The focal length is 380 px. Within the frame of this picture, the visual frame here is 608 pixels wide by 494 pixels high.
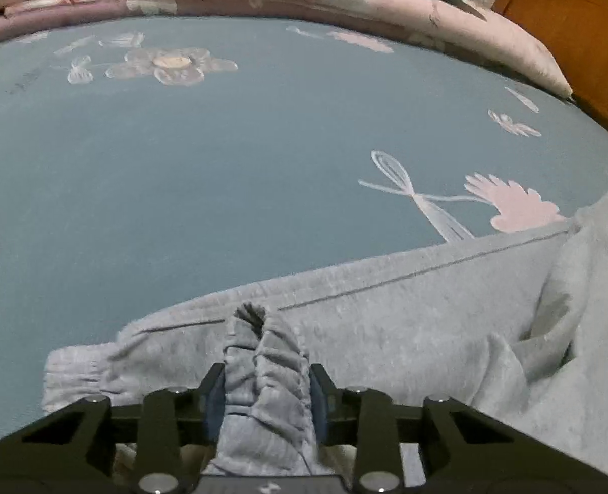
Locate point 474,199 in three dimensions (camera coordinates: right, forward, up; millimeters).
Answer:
(160, 326, 47)

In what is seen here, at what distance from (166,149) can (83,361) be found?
20.6cm

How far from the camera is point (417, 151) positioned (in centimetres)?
37.3

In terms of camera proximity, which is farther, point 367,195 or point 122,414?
point 367,195

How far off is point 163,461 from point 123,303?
5.45 inches

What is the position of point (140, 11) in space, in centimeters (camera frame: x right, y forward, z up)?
(-38.3, 73.3, 60.1)

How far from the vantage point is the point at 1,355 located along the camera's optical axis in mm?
142

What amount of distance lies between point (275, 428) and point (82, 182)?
0.229m

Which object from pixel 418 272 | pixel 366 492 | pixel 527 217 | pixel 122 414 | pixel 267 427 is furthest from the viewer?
pixel 527 217

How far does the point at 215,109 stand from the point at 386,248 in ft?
0.766

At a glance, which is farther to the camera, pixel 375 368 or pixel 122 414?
pixel 375 368

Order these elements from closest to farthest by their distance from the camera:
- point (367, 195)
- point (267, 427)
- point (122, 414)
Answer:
point (122, 414), point (267, 427), point (367, 195)

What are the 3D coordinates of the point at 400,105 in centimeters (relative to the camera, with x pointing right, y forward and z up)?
(13.3, 47.4, 19.4)

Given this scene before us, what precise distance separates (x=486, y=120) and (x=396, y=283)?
45.4 centimetres

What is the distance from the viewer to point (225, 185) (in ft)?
0.879

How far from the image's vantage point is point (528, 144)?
0.505 metres

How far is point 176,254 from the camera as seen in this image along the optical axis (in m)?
0.212

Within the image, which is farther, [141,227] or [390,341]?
[141,227]

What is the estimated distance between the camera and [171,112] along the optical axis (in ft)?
1.136

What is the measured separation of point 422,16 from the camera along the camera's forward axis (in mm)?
822

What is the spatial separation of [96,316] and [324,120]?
0.298 m

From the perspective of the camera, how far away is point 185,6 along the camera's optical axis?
763 millimetres

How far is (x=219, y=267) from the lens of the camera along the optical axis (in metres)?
0.211
